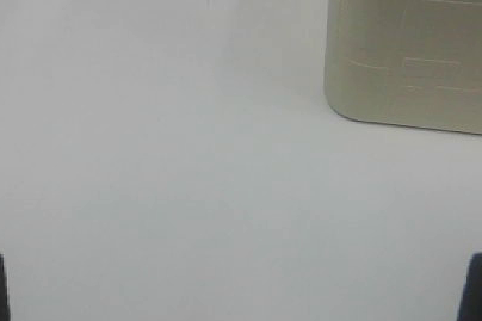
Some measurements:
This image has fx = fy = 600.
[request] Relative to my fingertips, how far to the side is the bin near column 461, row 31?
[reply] 14.8 cm right
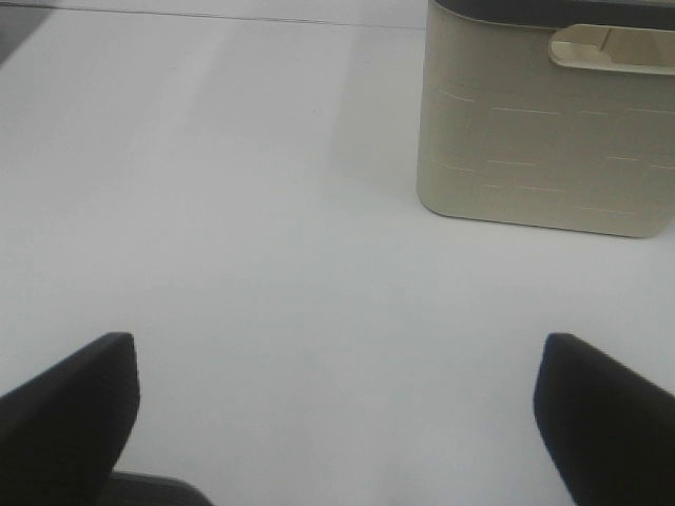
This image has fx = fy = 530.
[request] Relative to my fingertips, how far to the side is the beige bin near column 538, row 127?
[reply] 14.6 cm right
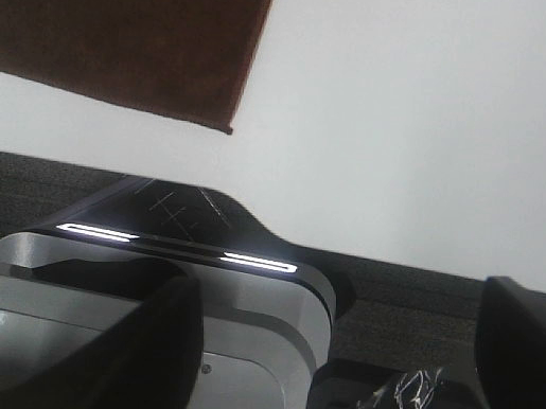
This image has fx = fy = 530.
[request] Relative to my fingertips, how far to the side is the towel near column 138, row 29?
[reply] 11.9 cm left
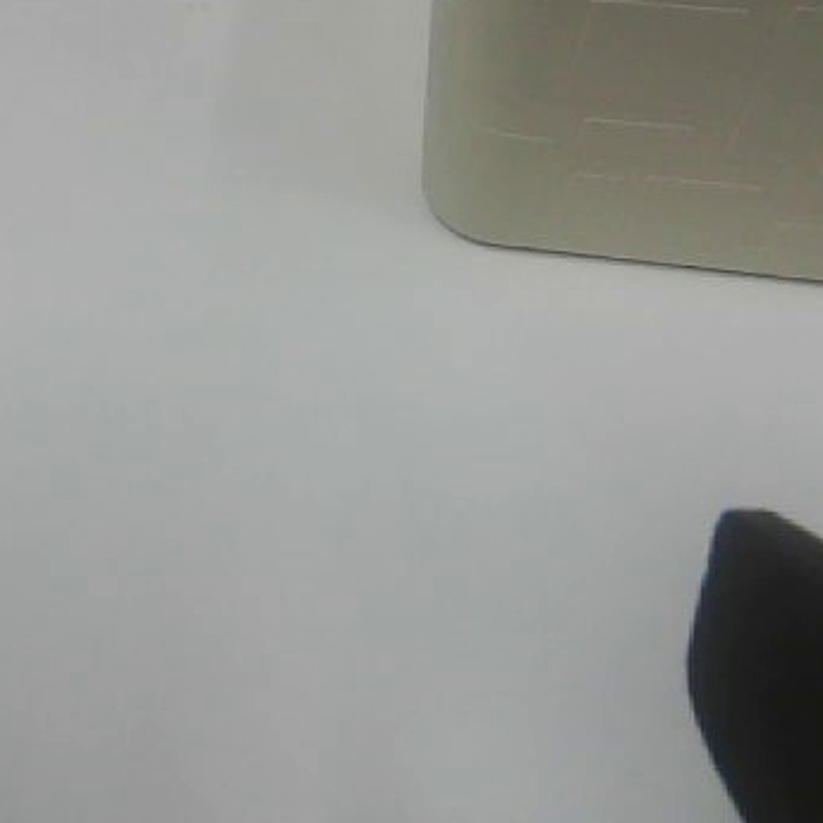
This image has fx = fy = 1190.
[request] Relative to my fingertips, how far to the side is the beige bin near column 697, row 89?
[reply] 15.1 cm right
